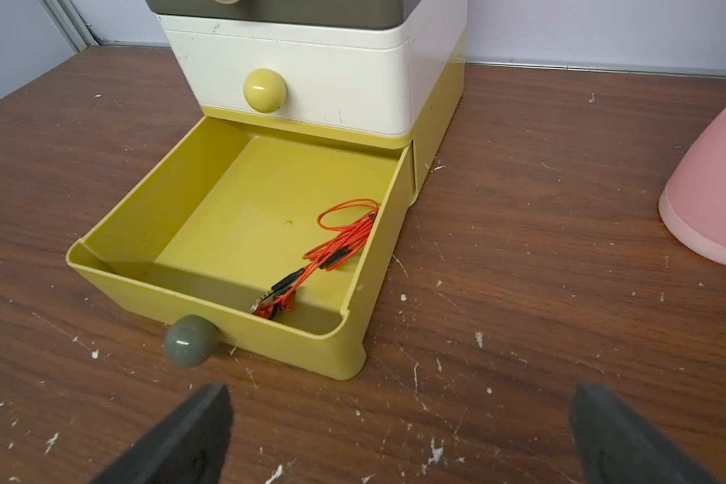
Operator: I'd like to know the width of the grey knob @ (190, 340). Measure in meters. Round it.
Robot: 0.03 m
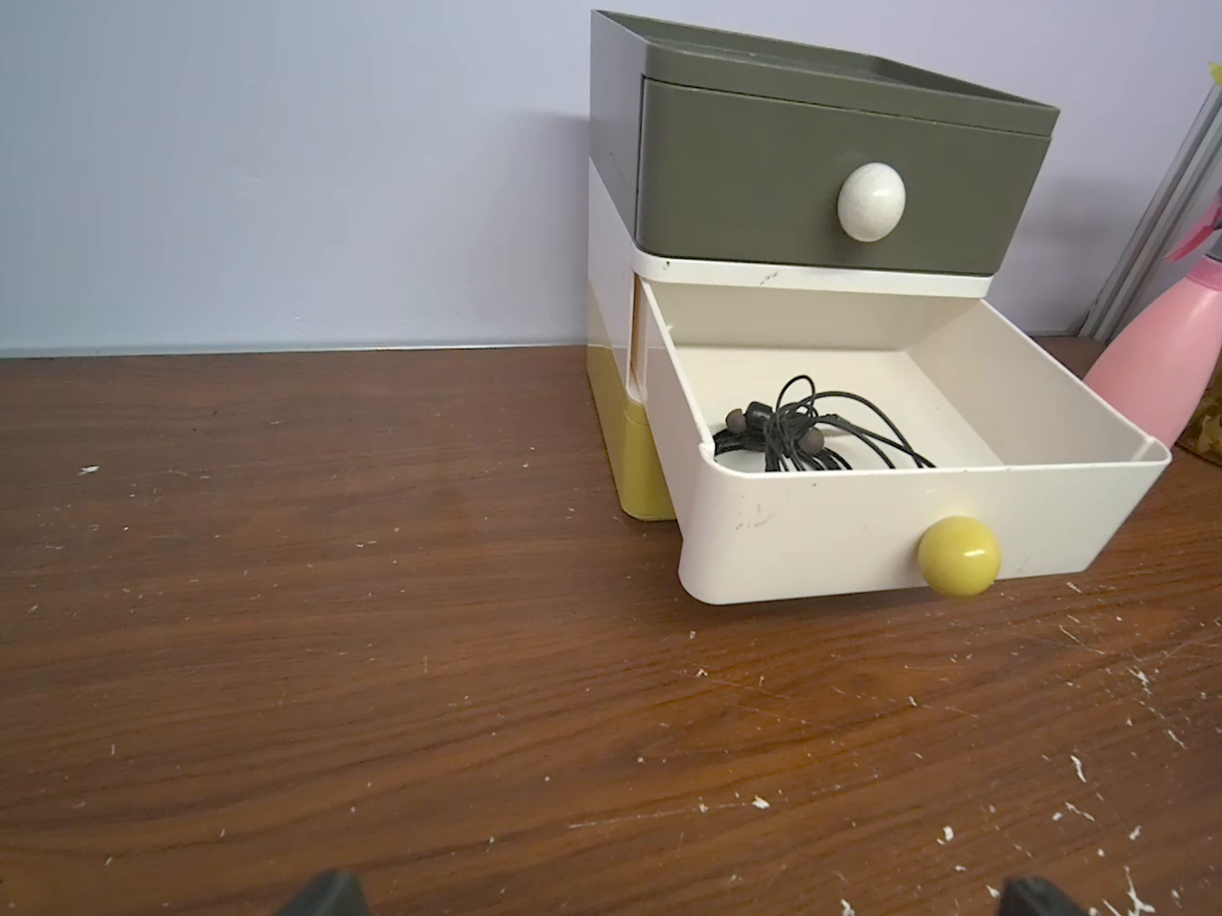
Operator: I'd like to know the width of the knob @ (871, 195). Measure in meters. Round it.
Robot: 0.03 m
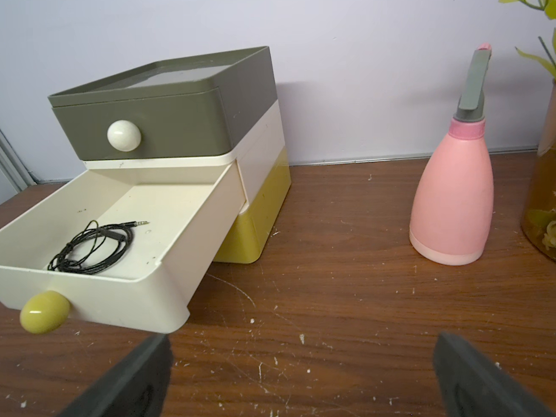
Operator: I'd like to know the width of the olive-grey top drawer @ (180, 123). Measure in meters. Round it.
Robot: 0.06 m
